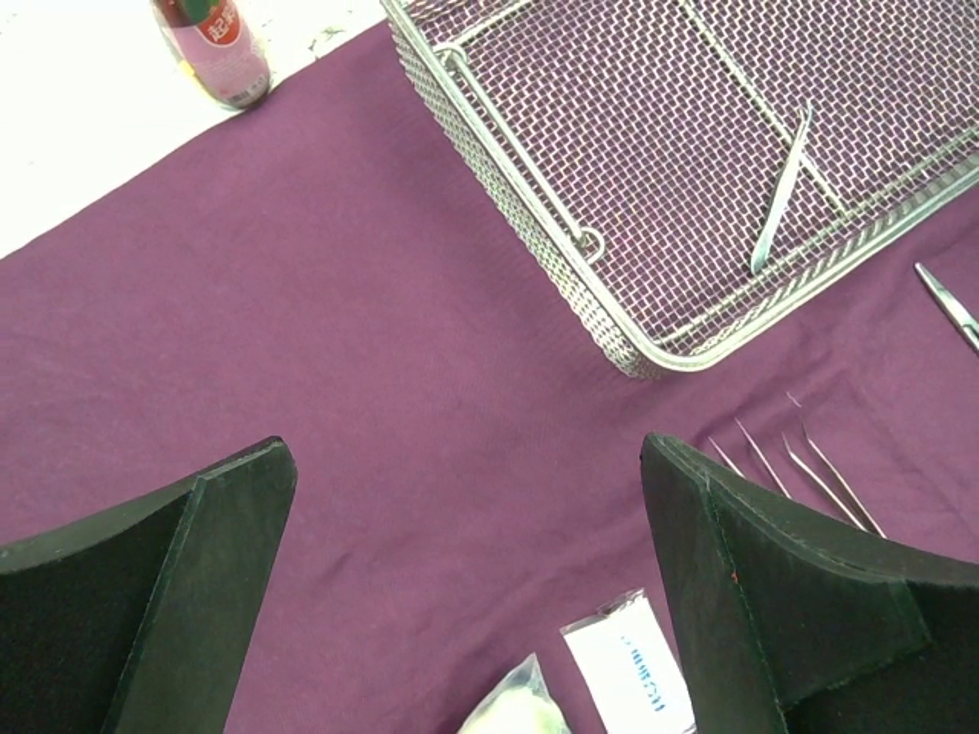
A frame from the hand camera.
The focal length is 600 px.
Prompt: Left or right of the gripper: the white packet seen at (x=517, y=707)?
(A) left
(B) right
Response: (B)

Prompt: What's the fingertip-to-target distance if the target is the tray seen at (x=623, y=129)?
(A) 0.426 meters
(B) 0.156 meters
(C) 0.704 meters
(D) 0.258 meters
Response: (D)

Prompt: What's the depth of the white packet seen at (x=517, y=707) in this frame?
(A) 0.274 meters
(B) 0.502 meters
Response: (A)

